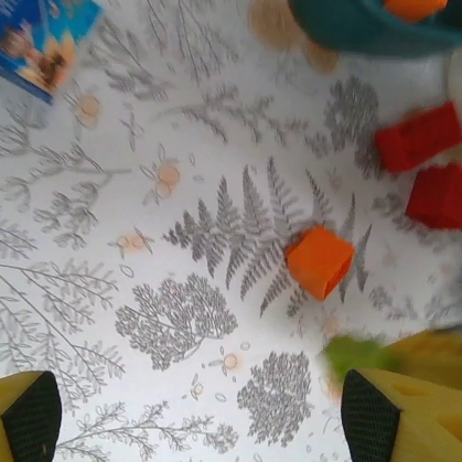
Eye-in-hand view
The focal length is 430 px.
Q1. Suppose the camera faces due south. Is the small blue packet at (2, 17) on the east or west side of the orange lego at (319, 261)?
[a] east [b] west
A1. a

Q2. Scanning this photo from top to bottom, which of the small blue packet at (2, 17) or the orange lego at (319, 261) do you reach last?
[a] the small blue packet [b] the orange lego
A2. b

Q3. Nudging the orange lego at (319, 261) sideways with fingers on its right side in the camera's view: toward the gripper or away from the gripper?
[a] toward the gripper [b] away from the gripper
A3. a

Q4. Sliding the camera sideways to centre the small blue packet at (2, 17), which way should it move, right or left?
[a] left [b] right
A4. a

